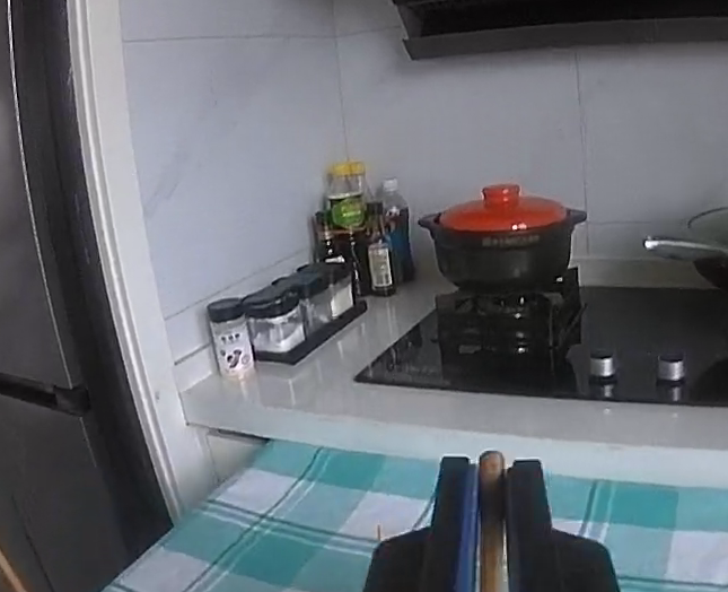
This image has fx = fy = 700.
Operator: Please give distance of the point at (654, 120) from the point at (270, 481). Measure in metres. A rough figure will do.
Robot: 0.86 m
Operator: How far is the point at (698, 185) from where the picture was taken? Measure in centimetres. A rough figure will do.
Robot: 110 cm
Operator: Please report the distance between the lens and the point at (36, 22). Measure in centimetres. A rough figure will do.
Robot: 85 cm
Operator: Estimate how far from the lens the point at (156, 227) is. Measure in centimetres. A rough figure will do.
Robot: 96 cm
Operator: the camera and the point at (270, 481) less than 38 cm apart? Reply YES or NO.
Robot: NO
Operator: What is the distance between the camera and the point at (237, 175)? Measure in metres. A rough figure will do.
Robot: 1.11 m
